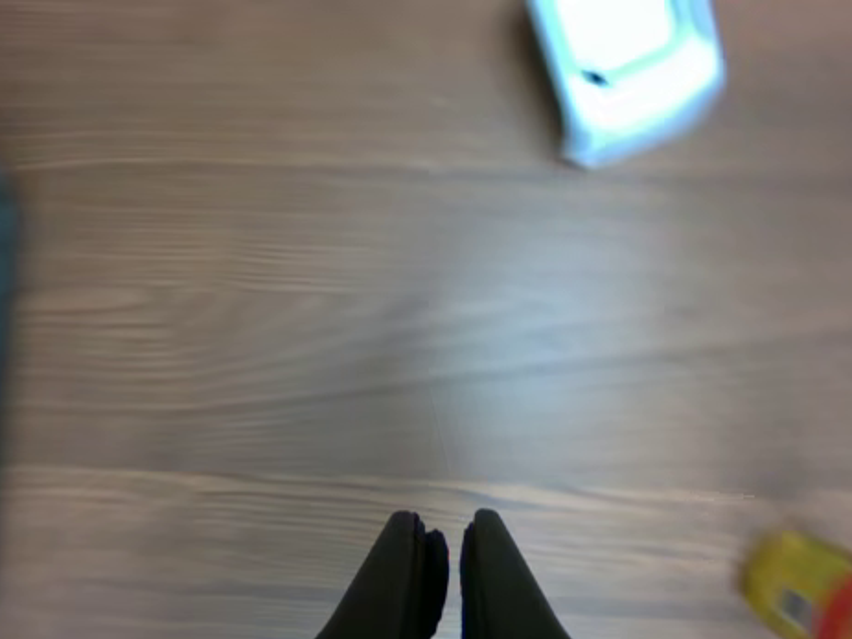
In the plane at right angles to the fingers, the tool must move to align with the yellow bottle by 21.8 centimetres right and 20.6 centimetres down.
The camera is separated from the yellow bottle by 33.2 centimetres.
